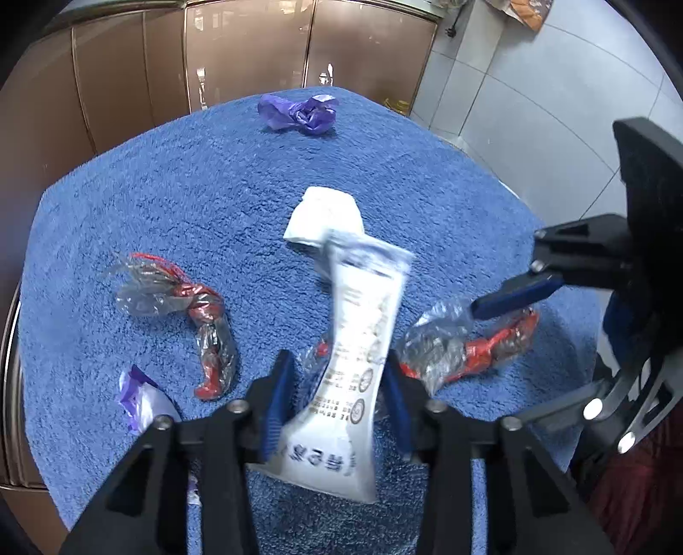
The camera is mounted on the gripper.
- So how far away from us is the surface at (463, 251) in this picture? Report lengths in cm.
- 21.4 centimetres
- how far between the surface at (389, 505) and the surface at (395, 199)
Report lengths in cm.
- 24.3 centimetres
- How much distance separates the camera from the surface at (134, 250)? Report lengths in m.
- 0.162 metres
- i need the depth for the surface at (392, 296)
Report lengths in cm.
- 11.8 centimetres
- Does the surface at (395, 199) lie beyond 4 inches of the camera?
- Yes
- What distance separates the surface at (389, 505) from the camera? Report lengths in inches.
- 4.1 inches
